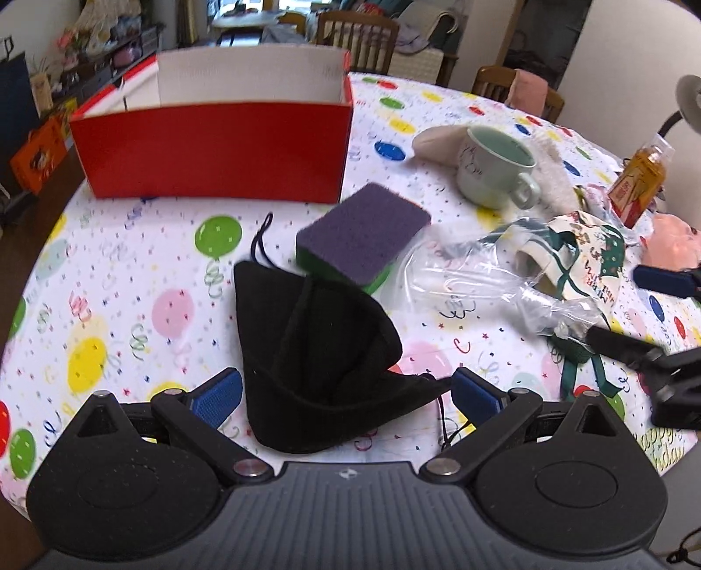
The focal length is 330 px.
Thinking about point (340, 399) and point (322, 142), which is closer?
point (340, 399)

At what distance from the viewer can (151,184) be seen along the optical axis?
26.9 centimetres

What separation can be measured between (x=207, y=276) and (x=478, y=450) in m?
0.230

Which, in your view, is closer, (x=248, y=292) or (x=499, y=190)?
(x=248, y=292)

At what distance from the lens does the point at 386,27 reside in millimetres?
1342

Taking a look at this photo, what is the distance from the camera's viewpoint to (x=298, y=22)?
3.156 m

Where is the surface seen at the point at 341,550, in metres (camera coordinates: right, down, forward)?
(-0.001, 0.037, 0.036)

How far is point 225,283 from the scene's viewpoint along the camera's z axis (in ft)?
0.778

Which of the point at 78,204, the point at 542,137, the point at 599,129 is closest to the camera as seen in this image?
the point at 78,204

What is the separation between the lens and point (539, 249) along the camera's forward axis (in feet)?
0.881

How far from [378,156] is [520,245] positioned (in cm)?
20.0

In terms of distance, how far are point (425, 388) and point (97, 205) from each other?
0.358 m

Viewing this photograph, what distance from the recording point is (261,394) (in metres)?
0.163

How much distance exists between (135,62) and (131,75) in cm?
359.1

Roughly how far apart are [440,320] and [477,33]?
223.7cm

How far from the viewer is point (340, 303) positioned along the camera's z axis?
0.198 meters

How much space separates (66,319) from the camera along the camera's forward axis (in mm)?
193

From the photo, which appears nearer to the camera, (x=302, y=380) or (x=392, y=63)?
(x=302, y=380)

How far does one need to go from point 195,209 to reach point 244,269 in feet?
0.369

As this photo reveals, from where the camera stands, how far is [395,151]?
39.1 centimetres

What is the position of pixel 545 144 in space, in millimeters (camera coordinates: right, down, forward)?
(305, -227, 404)

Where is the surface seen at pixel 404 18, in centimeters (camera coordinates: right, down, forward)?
(42.1, -203.4, 179.1)

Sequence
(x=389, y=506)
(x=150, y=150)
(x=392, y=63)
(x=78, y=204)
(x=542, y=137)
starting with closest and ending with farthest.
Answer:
(x=389, y=506) → (x=150, y=150) → (x=78, y=204) → (x=542, y=137) → (x=392, y=63)
